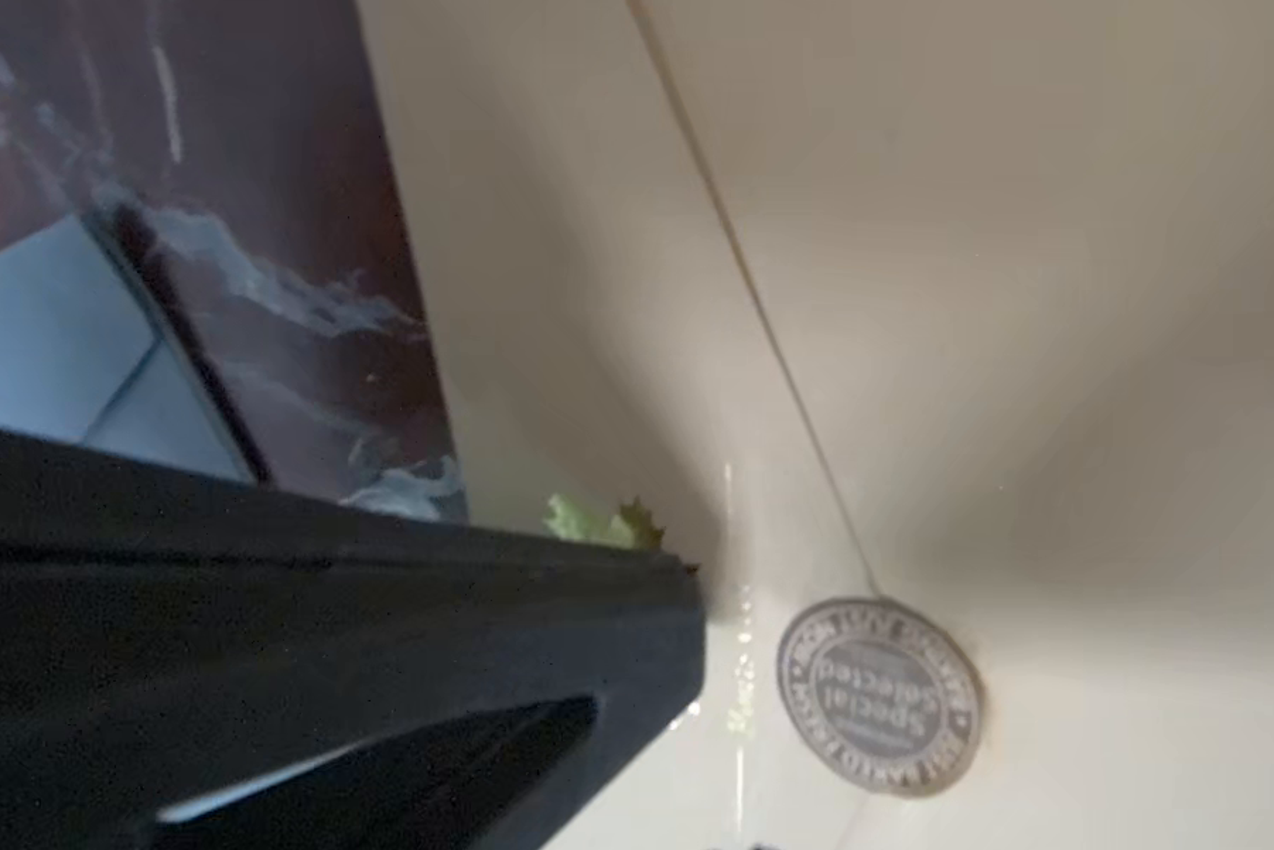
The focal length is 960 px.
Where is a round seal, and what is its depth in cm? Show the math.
Position in the image: (874, 678)
Edge pixels: (786, 632), (972, 756)
Apparent size = √((972 - 786)² + (756 - 632)²) = 224 px
Physical size ≈ 2.6 cm
Distance from the camera = focal length · physical size / apparent size = 960 · 2.6 / 224 = 11.1 cm
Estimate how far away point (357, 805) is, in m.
0.105
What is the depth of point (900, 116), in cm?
8.8
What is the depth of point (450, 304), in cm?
11.5
